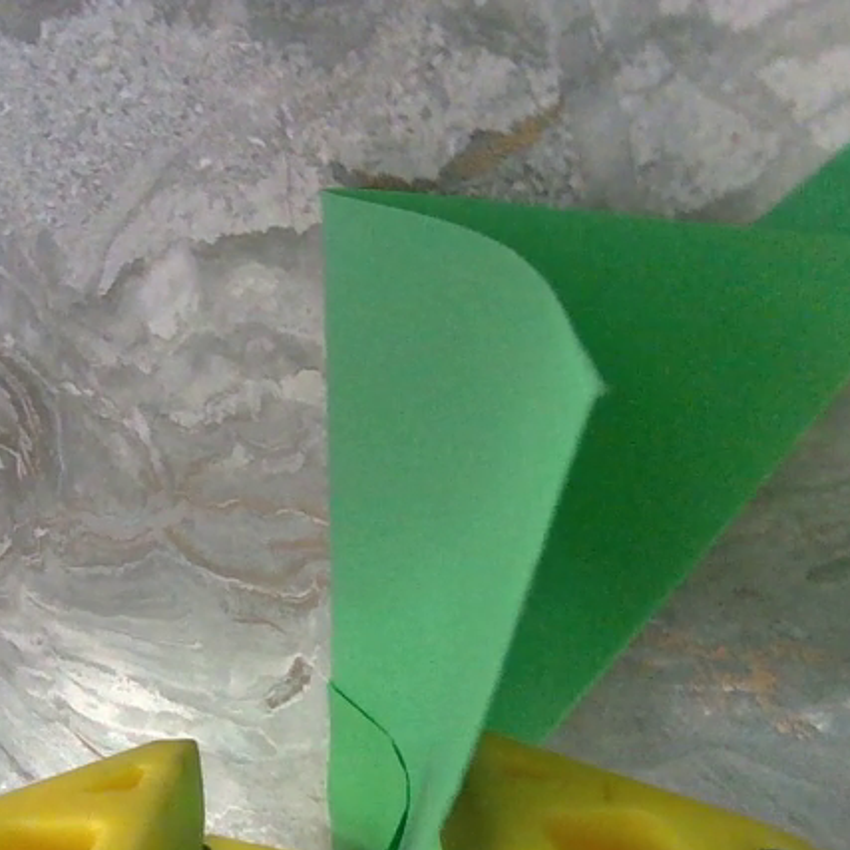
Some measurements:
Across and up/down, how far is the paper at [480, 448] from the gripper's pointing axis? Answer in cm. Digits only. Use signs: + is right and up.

(2.4, 2.6)

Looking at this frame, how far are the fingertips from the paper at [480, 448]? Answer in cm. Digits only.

5.2

